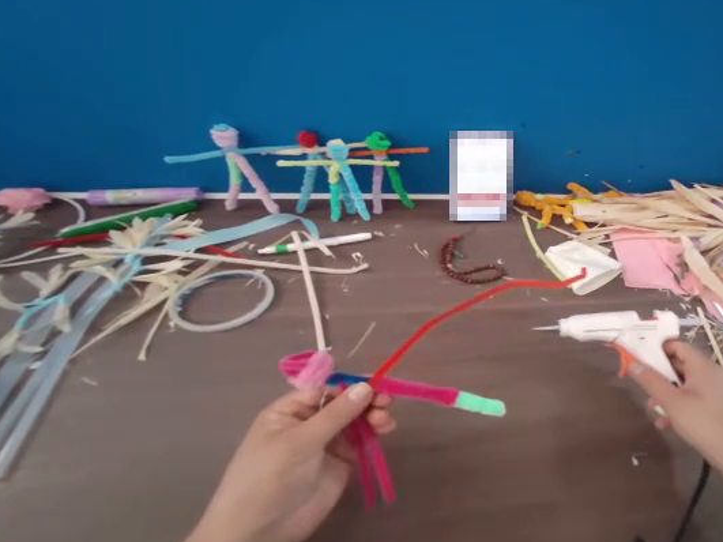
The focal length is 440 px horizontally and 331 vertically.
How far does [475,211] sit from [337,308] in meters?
0.223

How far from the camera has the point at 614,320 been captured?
35.5cm

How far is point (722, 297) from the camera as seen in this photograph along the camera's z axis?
16.75 inches

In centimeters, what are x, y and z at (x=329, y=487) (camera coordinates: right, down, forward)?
(-1.1, 16.6, 31.7)

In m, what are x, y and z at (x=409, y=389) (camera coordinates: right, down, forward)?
(0.032, 0.094, 0.295)

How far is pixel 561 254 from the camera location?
465 millimetres

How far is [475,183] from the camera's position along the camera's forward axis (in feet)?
1.639

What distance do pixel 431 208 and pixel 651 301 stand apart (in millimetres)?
316

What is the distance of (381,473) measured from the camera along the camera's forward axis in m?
0.315

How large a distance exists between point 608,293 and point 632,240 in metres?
0.113

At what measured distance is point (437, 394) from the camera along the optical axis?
0.289 metres

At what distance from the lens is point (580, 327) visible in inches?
14.28

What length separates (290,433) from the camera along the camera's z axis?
0.303 metres

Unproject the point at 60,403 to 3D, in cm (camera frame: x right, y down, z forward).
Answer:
(-21.1, 12.6, 46.6)

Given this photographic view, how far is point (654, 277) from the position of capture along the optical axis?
454 mm

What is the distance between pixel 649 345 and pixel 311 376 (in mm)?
257
